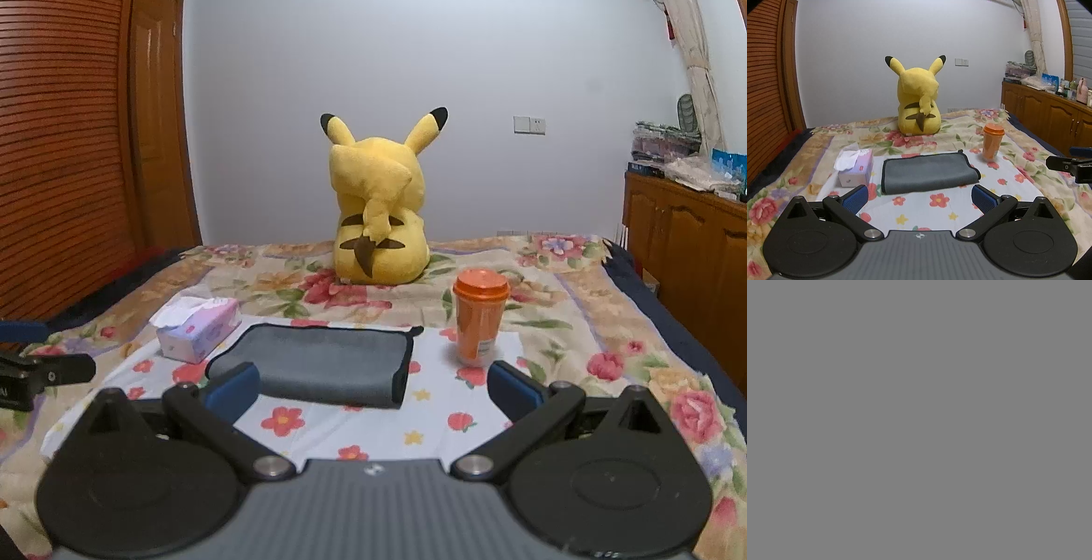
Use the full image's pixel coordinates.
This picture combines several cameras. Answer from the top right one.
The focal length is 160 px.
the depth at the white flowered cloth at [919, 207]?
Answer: Roughly 404 mm.
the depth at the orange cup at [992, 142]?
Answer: Roughly 547 mm.
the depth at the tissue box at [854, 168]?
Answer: Roughly 461 mm.
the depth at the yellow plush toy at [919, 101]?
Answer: Roughly 771 mm.
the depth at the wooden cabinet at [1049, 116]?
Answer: Roughly 1140 mm.
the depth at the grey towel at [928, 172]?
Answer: Roughly 518 mm.
